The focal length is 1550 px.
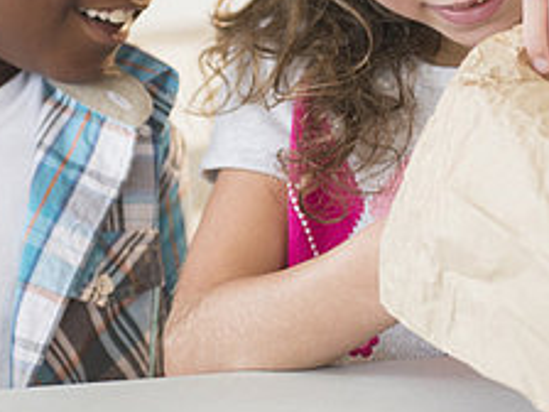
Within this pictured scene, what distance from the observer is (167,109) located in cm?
131

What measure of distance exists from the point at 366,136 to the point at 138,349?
0.27 meters

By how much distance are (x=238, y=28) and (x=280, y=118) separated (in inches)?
3.8

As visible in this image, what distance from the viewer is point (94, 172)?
126 centimetres

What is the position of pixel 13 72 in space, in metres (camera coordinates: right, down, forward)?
(-0.23, -0.12, 1.33)

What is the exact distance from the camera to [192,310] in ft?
3.72

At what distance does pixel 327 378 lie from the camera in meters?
0.95

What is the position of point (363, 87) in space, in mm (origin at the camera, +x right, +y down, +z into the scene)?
(72, -96, 1250)

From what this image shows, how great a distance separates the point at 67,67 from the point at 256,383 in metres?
0.41

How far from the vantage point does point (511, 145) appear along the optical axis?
76 centimetres

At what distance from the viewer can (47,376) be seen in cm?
123

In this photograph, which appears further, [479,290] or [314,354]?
[314,354]

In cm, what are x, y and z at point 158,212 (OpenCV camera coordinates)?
(-10, 1, 130)

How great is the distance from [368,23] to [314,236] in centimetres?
18

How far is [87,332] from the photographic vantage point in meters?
1.26

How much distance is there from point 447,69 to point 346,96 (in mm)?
97

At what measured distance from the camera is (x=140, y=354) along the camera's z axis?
4.28 ft

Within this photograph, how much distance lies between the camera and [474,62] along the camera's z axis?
832 millimetres

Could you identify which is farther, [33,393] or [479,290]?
[33,393]

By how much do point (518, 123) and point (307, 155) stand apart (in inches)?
18.3
